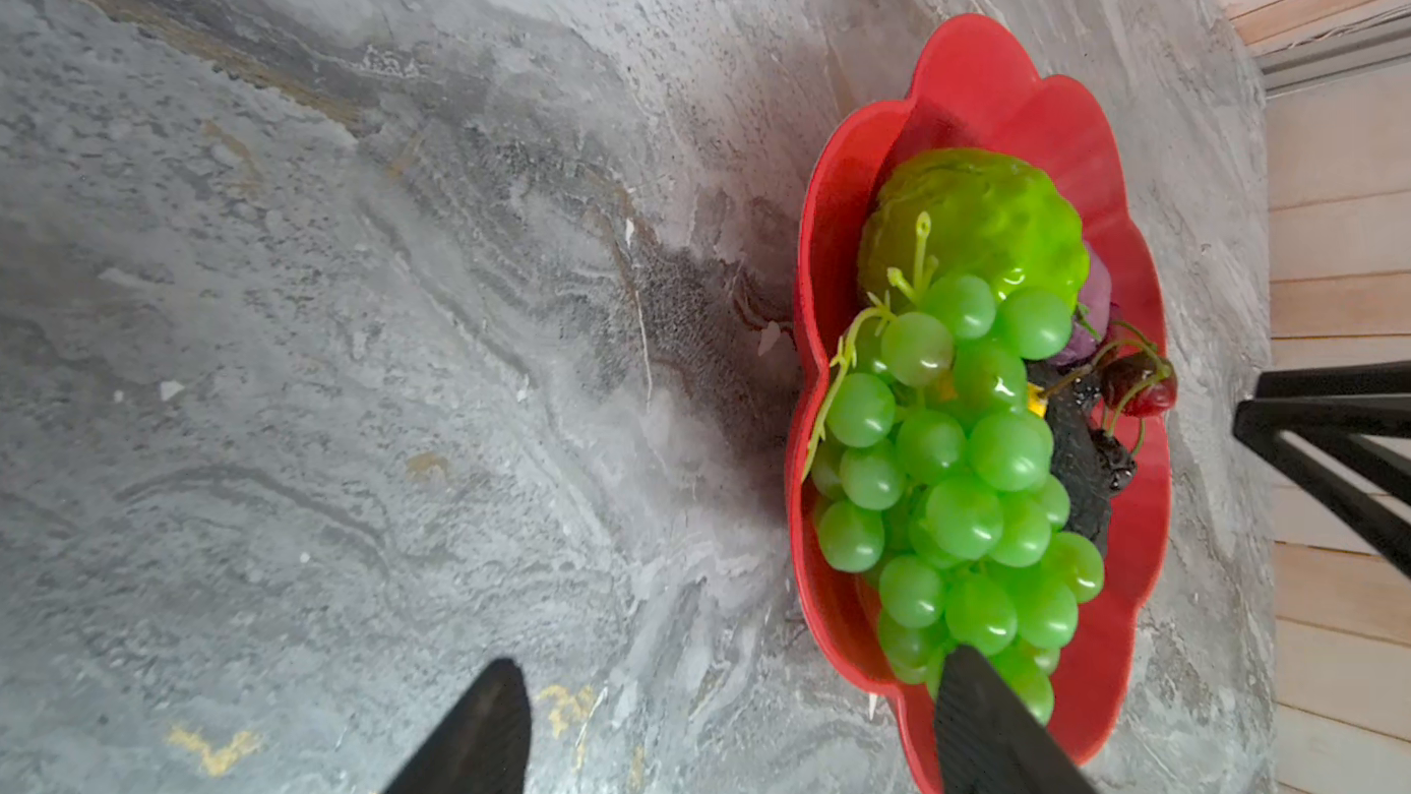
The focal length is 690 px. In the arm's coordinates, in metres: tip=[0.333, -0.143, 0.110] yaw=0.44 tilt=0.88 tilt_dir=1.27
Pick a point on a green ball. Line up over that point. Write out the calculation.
Green ball: pixel (958, 299)
Spot straight below the gripper: (475, 567)
Error right in the image ≈ 0.100 m
Error up in the image ≈ 0.062 m
Image right, in the arm's axes = (cos(yaw), sin(yaw)) = (cos(0.44), sin(0.44)) = (0.905, 0.426)
Image up, in the arm's axes = (-sin(yaw), cos(yaw)) = (-0.426, 0.905)
Move = error right * image right + error up * image up = 0.100 * (0.905, 0.426) + 0.062 * (-0.426, 0.905) = (0.064, 0.099) m
Goal = tip + move = (0.333, -0.143) + (0.064, 0.099) = (0.397, -0.044) m
Distance to move = sqrt(0.064^2 + 0.099^2) = 0.118 m
Lined up before moving (within 0.02 m)? 0.118 >= 0.02, so no
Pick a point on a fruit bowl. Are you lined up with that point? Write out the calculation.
Fruit bowl: pixel (978, 100)
Spot straight below the gripper: (475, 567)
Error right in the image ≈ 0.169 m
Error up in the image ≈ 0.144 m
Image right, in the arm's axes = (cos(yaw), sin(yaw)) = (cos(0.44), sin(0.44)) = (0.905, 0.426)
Image up, in the arm's axes = (-sin(yaw), cos(yaw)) = (-0.426, 0.905)
Move = error right * image right + error up * image up = 0.169 * (0.905, 0.426) + 0.144 * (-0.426, 0.905) = (0.092, 0.202) m
Goal = tip + move = (0.333, -0.143) + (0.092, 0.202) = (0.425, 0.059) m
Distance to move = sqrt(0.092^2 + 0.202^2) = 0.222 m
Lined up (within 0.02 m)? 0.222 >= 0.02, so no
